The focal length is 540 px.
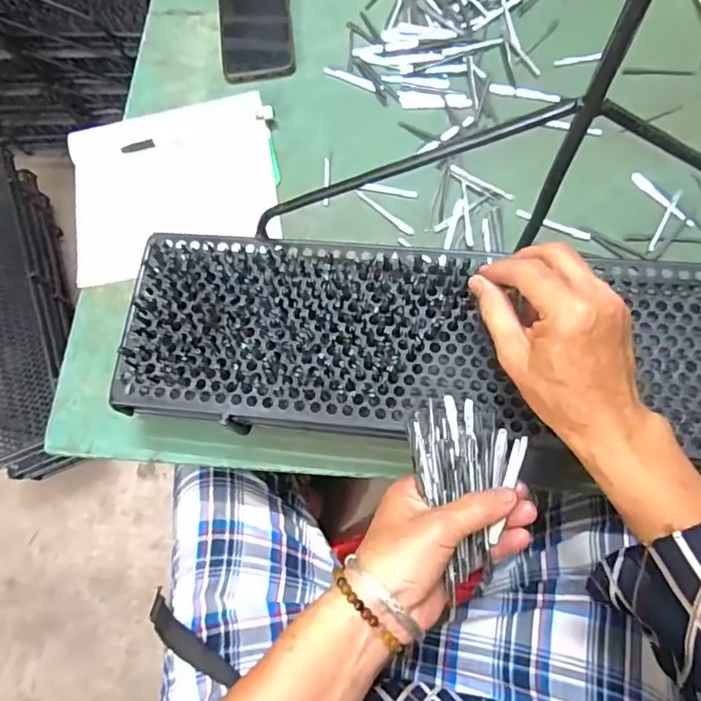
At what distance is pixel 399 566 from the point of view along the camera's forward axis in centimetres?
30.3

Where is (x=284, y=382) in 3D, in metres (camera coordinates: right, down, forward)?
(-0.048, 0.023, 0.393)

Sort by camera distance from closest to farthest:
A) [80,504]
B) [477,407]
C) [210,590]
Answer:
[477,407] → [210,590] → [80,504]

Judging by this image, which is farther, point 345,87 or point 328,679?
point 345,87

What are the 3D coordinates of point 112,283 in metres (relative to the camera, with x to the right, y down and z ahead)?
(-0.233, -0.066, 0.528)

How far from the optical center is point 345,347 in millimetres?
398

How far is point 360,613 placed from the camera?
0.296m

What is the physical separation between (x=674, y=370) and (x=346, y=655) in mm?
283

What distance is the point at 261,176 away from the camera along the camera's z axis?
20.81 inches

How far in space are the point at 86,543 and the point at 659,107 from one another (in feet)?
3.801

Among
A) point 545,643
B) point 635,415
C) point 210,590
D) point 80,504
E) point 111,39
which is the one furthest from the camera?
point 80,504

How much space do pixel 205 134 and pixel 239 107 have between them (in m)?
0.044

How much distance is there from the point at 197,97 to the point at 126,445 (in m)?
0.359

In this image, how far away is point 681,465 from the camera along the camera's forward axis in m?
0.286

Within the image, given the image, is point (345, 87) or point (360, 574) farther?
point (345, 87)

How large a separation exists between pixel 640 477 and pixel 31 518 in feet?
3.752

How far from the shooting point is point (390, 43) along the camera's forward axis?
0.553m

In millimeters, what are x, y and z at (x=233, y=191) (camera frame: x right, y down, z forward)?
(-117, -158, 530)

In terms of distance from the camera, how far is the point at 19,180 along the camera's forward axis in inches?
41.95

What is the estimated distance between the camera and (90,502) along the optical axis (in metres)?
1.064

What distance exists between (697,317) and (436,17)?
0.410 m

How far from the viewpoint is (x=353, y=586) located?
30.3 cm

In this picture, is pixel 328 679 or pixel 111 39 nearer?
pixel 328 679
